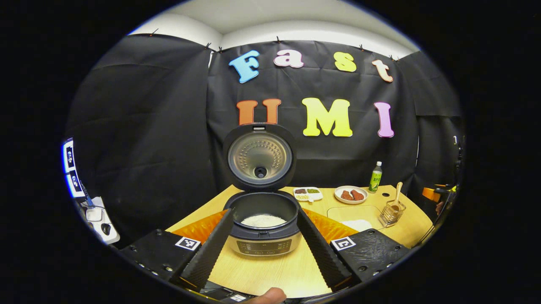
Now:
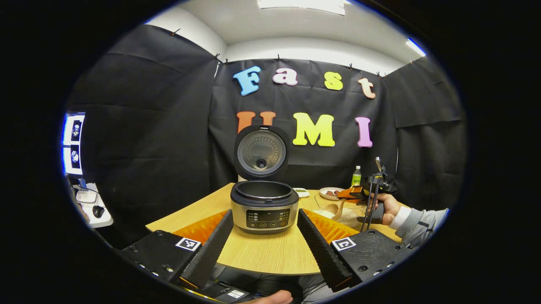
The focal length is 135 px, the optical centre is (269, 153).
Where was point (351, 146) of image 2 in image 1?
[371, 136]
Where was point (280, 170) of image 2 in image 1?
[286, 176]
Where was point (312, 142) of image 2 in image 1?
[326, 132]
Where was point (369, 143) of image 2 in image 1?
[391, 133]
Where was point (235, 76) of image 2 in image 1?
[231, 63]
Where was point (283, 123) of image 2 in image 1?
[290, 111]
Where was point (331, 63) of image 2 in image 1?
[339, 44]
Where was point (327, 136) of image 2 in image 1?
[343, 124]
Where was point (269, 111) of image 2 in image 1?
[274, 98]
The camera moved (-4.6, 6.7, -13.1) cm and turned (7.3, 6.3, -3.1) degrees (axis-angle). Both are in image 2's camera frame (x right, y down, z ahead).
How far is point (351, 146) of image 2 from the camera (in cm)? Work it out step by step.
In image 1: (371, 136)
Lens distortion: too large to triangulate
Estimated depth: about 94.4 cm
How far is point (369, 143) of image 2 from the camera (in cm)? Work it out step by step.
In image 1: (391, 133)
Lens distortion: too large to triangulate
Estimated depth: about 90.1 cm
